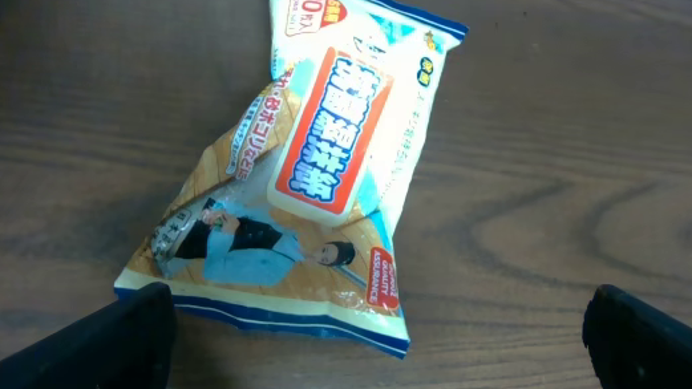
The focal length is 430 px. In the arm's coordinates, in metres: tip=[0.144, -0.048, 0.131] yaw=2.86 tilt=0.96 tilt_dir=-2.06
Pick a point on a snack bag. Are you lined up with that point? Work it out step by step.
Snack bag: at (266, 248)
Spot straight below the gripper: (293, 347)
Offset right in the image ≈ -0.021 m
Offset up in the image ≈ 0.040 m
Image right, in the arm's axes = (cos(yaw), sin(yaw)) = (cos(2.86), sin(2.86)) = (-0.961, 0.278)
Image up, in the arm's axes = (-sin(yaw), cos(yaw)) = (-0.278, -0.961)
Move = offset right * image right + offset up * image up = -0.021 * (-0.961, 0.278) + 0.040 * (-0.278, -0.961) = (0.009, -0.044) m
Target = tip + move = (0.144, -0.048) + (0.009, -0.044) = (0.153, -0.092) m
Distance to move = sqrt(0.009^2 + (-0.044)^2) = 0.045 m
Lined up (within 0.02 m)? 0.045 >= 0.02, so no
